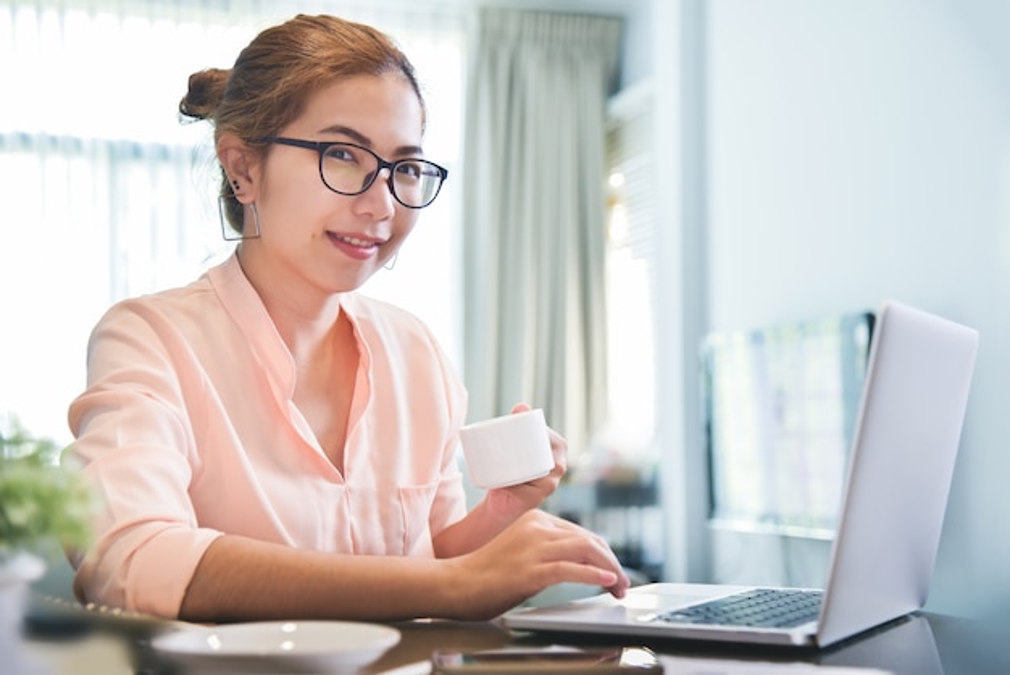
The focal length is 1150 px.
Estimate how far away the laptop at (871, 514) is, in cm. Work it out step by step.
Opposite edges: (581, 634), (961, 325)
Actual size: about 39.6 cm
Size in the image = sqrt((961 - 581)^2 + (634 - 325)^2) = 490 px
Depth = focal length * actual size / size in the image = 1150 * 39.6 / 490 = 92.9 cm
